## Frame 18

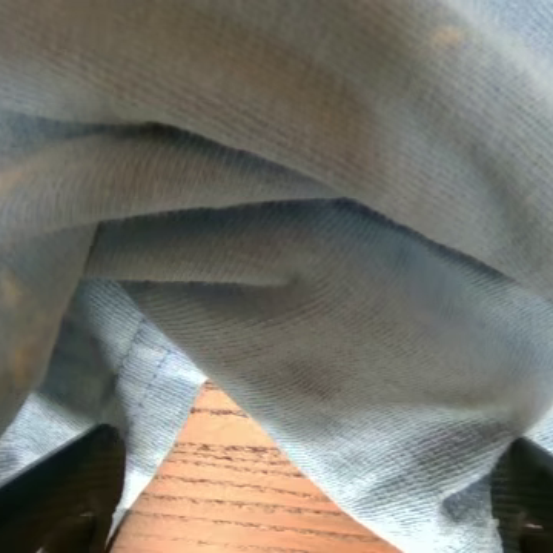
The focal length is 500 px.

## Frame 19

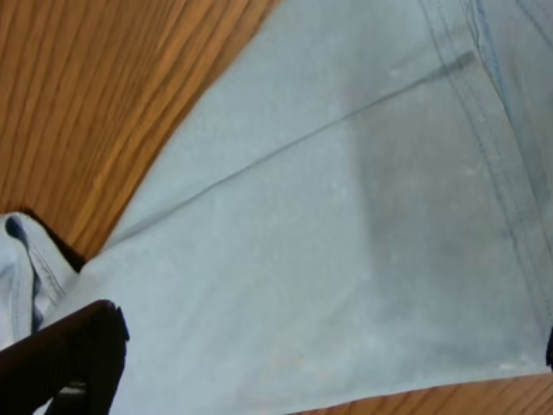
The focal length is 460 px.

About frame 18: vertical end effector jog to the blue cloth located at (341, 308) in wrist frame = up by 3.3 cm
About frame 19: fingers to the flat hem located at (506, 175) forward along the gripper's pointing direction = 12.0 cm
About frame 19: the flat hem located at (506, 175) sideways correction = right by 7.8 cm
